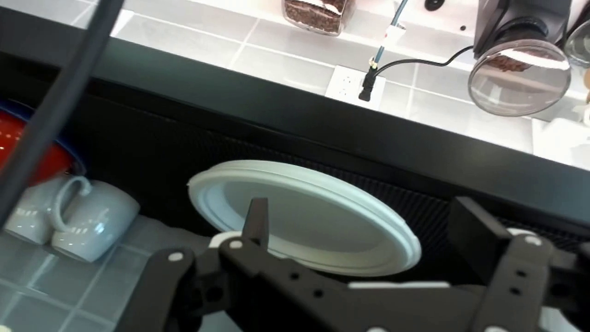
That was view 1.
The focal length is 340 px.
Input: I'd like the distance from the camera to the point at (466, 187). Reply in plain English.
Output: The range from the camera to the point at (466, 187) is 24.1 cm.
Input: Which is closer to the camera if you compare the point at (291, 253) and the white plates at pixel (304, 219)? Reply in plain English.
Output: Out of the point at (291, 253) and the white plates at pixel (304, 219), closest to the camera is the white plates at pixel (304, 219).
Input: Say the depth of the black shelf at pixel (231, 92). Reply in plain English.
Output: The distance from the camera to the black shelf at pixel (231, 92) is 27.2 cm.
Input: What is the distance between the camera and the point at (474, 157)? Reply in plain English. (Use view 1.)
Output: The picture puts the point at (474, 157) at a depth of 25.4 cm.
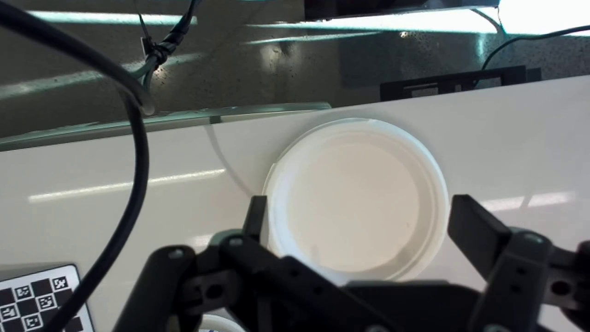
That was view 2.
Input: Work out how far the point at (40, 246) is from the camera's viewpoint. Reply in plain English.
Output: Along the camera's viewing axis, the point at (40, 246) is 44.9 cm out.
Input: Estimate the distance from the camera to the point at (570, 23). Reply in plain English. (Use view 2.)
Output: The distance between the camera and the point at (570, 23) comes out to 119.7 cm.
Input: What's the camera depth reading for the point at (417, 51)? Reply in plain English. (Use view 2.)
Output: The point at (417, 51) is at a depth of 121.1 cm.
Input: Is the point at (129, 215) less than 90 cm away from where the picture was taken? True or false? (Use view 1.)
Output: True.
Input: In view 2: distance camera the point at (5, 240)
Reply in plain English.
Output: The estimated depth of the point at (5, 240) from the camera is 44.8 cm.
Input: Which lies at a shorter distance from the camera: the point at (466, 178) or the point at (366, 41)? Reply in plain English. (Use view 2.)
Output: Of the point at (466, 178) and the point at (366, 41), the one in front from the camera's view is the point at (466, 178).
